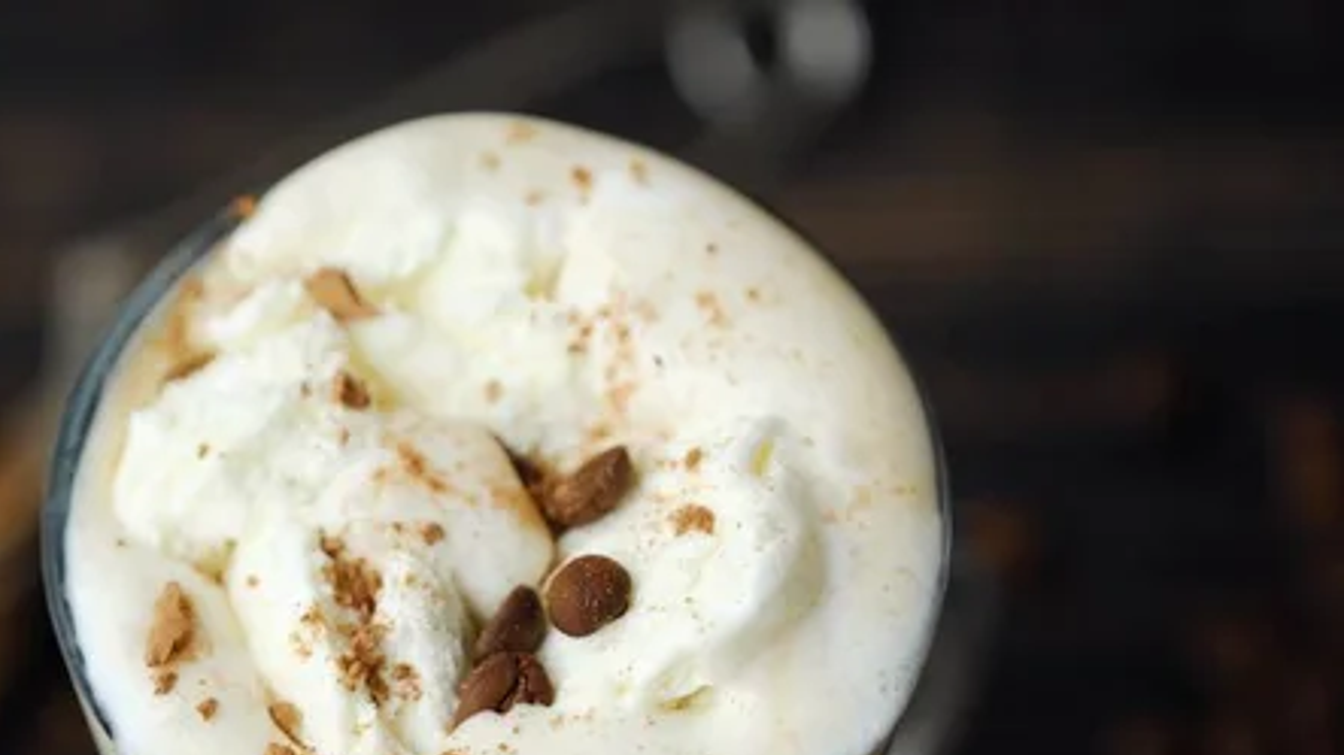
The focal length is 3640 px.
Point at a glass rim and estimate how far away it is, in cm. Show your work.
Location: (153, 304)
Endpoints: (62, 422), (935, 623)
Apparent span = √((935 - 62)² + (623 - 422)²) = 896 px
Physical span ≈ 8.0 cm
Distance from the camera = focal length · physical span / apparent span = 3640 · 8.0 / 896 = 32.5 cm
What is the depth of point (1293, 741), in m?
0.473
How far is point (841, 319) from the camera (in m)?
0.316
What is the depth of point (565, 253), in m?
0.320
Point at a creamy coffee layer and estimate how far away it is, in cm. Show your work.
Location: (480, 480)
Endpoints: (80, 632), (923, 432)
Apparent span = √((923 - 80)² + (632 - 432)²) = 866 px
Physical span ≈ 7.3 cm
Distance from the camera = focal length · physical span / apparent span = 3640 · 7.3 / 866 = 30.7 cm
